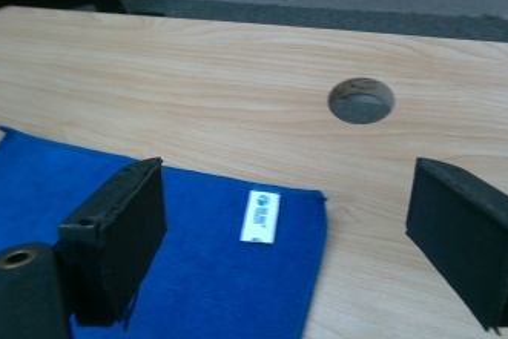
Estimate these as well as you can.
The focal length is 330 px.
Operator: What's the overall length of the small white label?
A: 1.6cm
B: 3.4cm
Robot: B
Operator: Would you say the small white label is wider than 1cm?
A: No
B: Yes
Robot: B
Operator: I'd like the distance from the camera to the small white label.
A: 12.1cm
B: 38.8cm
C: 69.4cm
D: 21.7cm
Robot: D
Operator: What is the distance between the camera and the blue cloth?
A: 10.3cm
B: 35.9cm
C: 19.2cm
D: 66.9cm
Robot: C
